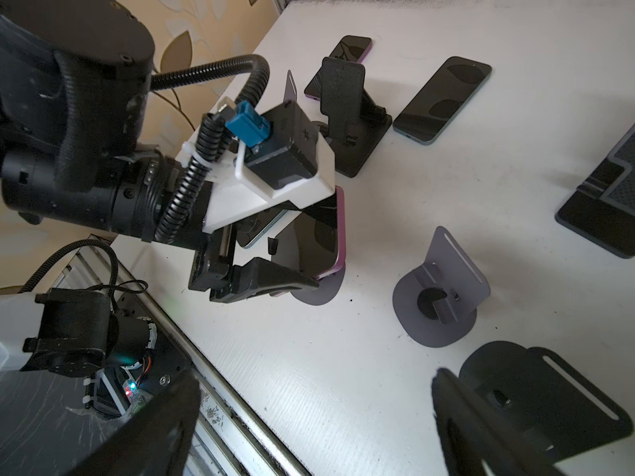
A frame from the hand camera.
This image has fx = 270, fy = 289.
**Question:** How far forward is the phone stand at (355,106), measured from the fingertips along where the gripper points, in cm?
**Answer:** The phone stand at (355,106): 32 centimeters.

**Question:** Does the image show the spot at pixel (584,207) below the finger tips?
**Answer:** No.

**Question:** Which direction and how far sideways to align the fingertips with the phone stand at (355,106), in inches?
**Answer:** Should be 2 inches to the right.

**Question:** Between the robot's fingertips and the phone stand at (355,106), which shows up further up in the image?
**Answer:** In the image, the phone stand at (355,106) appears further up.

